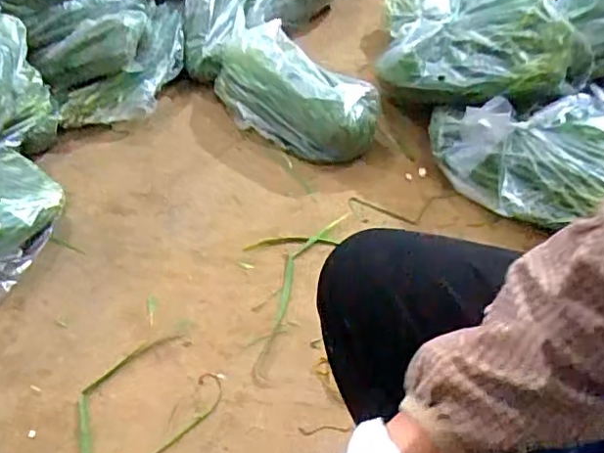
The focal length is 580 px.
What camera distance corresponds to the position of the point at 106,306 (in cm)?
95.1

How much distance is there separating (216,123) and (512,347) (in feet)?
3.383

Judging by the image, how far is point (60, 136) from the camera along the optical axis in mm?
1245

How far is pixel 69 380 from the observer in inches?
33.30

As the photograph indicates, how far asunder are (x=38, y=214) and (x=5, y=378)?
0.979 ft

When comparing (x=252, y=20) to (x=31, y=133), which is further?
(x=252, y=20)

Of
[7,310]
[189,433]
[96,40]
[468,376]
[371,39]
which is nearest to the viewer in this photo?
[468,376]

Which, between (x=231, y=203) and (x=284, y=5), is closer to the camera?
(x=231, y=203)

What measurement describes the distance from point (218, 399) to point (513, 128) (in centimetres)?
68.2

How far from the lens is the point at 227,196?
1.137 meters

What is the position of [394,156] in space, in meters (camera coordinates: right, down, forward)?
(0.190, -0.143, 1.210)

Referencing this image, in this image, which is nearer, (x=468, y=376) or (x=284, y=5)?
(x=468, y=376)

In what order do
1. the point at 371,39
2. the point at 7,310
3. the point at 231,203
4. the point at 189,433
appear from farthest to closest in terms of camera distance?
the point at 371,39
the point at 231,203
the point at 7,310
the point at 189,433

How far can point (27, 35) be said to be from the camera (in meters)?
1.237

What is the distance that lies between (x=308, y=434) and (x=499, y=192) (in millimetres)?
565

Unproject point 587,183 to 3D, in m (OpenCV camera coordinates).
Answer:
(0.487, -0.071, 0.994)

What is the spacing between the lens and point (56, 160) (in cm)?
120.3

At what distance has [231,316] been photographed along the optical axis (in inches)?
37.06

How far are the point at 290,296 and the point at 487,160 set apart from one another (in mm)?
435

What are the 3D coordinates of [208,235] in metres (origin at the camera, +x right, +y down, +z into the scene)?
(-0.173, 0.018, 1.072)

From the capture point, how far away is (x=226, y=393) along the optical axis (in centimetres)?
83.1

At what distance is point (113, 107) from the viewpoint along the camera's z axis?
51.59 inches

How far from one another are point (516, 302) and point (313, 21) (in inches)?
61.26
